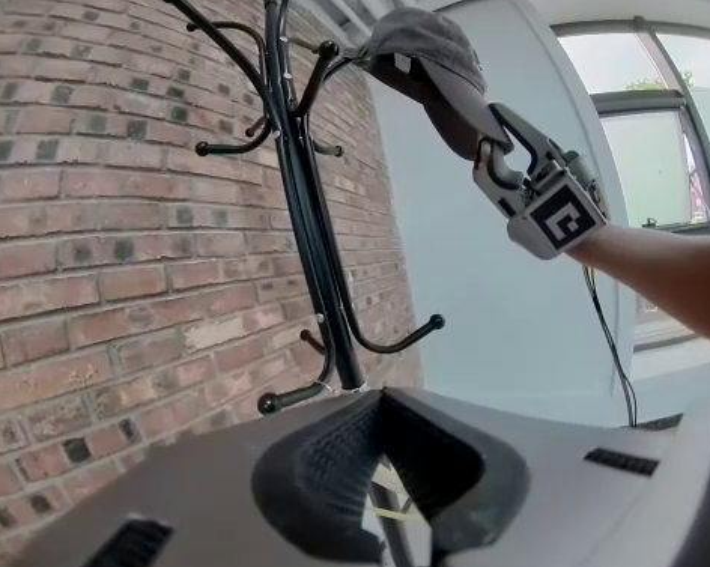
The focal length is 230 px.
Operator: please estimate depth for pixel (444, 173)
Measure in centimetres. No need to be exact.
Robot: 103 centimetres.
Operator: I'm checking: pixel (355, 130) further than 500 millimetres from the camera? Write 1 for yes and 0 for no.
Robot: 1
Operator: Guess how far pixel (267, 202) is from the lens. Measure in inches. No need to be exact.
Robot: 22 inches.
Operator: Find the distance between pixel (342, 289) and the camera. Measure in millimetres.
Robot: 298 millimetres.
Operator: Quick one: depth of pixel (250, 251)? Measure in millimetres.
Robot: 515 millimetres.
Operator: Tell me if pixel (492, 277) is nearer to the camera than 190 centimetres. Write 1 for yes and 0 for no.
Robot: 1
